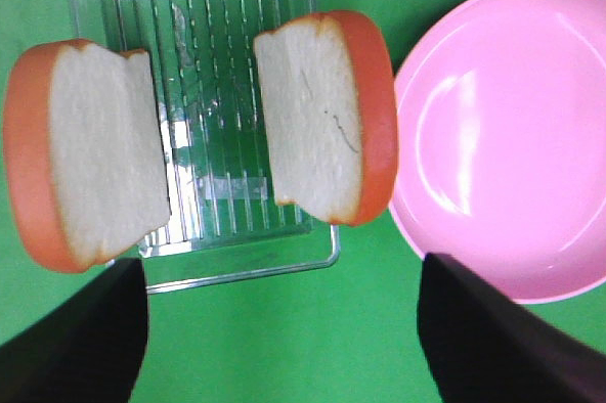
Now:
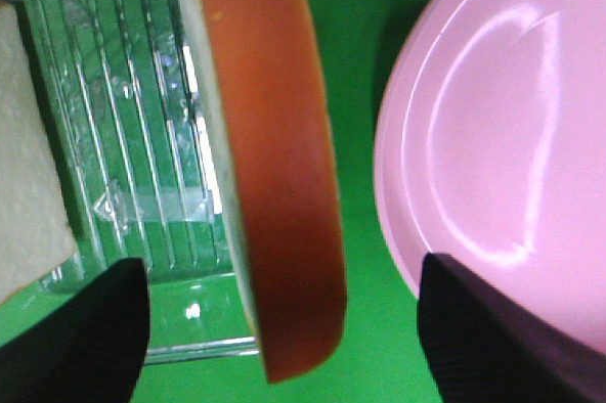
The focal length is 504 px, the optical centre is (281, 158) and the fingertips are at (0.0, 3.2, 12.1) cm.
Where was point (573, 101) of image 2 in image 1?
[487, 123]
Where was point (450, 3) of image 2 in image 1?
[417, 60]
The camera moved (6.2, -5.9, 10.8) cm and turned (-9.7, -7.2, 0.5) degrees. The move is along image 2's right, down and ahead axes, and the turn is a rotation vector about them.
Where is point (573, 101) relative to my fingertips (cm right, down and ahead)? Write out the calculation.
In image 1: (487, 123)
Lens distortion: small
With the camera's turn undone = (487, 123) rotated by (9.7, 7.2, -0.5) degrees = (572, 28)
Shift in y = 28 - 101 = -73 px
Pixels from centre = 28 - 158 = -130 px
Depth = (focal length * move down - pixels from centre * move ahead) / shift = (504 * (-5.9) - (-130) * 10.8) / (-73) = (-2973.6 - (-1404)) / (-73) = -1569.6 / (-73) = 21.5 cm
Right of the camera ≈ 12.3 cm
Down from the camera ≈ -2.4 cm
From the fingertips = (right, down, depth) - fingertips = (12.3, -2.4, 21.5) - (0.0, 3.2, 12.1) = (12.3, -5.6, 9.4) cm
Between the fingers? no
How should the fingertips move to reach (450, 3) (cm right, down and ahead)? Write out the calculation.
In image 1: (417, 60)
Lens distortion: small
With the camera's turn undone = (417, 60) rotated by (9.7, 7.2, -0.5) degrees = (496, -41)
Shift in x = 496 - 450 = 46 px
Pixels from centre = 496 - 281 = 215 px
Depth = (focal length * move right - pixels from centre * move ahead) / shift = (504 * 6.2 - 215 * 10.8) / 46 = (3124.8 - 2322) / 46 = 802.8 / 46 = 17.5 cm
Right of the camera = (x - centre x) * depth / focal length = (450 - 281) * 17.5 / 504 = 5.9 cm
Down from the camera = (y - centre y) * depth / focal length = (3 - 158) * 17.5 / 504 = -5.4 cm
From the fingertips = (right, down, depth) - fingertips = (5.9, -5.4, 17.5) - (0.0, 3.2, 12.1) = (5.9, -8.6, 5.4) cm
Between the fingers? no
